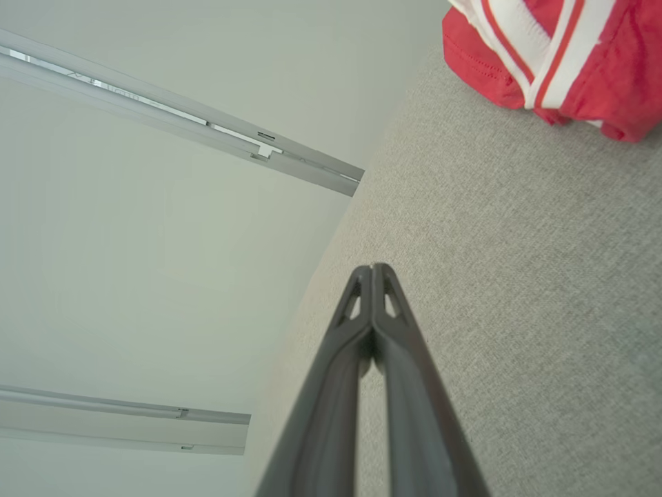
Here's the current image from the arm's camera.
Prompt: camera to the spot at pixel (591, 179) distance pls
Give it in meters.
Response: 0.141 meters

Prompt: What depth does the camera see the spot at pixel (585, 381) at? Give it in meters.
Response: 0.126 meters

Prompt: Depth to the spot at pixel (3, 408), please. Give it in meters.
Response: 1.062 meters

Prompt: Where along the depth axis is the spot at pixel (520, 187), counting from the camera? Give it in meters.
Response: 0.176 meters

